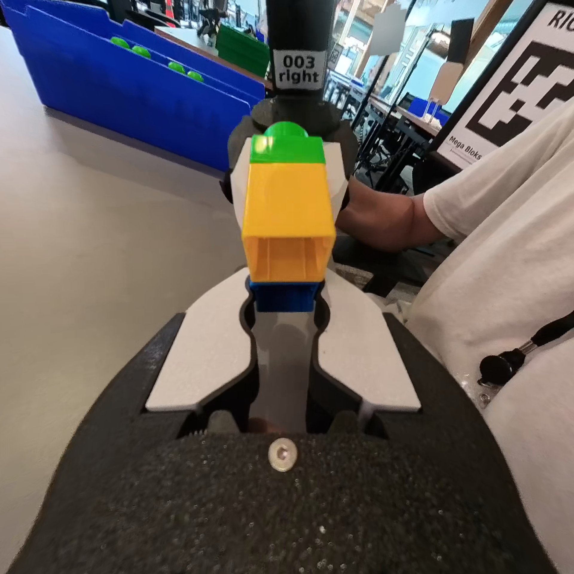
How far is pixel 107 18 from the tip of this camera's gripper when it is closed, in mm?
577

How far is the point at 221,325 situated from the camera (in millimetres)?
87

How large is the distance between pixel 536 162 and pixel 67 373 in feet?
1.580

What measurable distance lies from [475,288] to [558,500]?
0.205 meters

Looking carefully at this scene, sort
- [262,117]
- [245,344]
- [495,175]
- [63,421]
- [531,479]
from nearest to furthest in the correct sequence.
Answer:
[245,344]
[63,421]
[262,117]
[531,479]
[495,175]

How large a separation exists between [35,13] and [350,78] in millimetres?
5744

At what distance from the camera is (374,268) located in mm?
445

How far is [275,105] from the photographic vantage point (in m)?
0.200

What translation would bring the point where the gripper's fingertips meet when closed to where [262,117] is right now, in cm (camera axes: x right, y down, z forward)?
(-1.8, -12.5, 4.8)

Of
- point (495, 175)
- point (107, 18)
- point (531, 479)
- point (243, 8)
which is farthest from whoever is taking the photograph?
point (243, 8)

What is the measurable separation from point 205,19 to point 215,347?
2227 millimetres

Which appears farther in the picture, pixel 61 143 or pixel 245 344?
pixel 61 143

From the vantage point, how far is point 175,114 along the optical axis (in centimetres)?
32.7

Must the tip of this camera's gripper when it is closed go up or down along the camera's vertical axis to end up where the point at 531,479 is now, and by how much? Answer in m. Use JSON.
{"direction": "down", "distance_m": 0.192}

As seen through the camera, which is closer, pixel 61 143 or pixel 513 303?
pixel 513 303

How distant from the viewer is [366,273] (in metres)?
1.654

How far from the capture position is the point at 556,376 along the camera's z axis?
0.744 ft

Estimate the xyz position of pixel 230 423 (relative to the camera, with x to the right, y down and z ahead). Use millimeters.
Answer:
(-13, 32, 57)

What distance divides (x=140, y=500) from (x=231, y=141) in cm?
20.3

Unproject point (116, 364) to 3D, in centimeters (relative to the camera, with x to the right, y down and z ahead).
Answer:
(-10.9, 5.0, 15.4)

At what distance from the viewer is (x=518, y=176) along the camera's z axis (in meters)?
0.293

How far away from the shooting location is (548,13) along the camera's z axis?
43.2cm

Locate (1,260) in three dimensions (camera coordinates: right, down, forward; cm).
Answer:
(-20.5, -1.9, 17.3)

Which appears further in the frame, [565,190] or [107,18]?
[107,18]

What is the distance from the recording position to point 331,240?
0.083 m

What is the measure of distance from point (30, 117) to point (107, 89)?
100mm

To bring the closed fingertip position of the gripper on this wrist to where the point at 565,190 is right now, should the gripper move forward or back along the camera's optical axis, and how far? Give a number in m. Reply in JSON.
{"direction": "forward", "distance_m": 0.098}
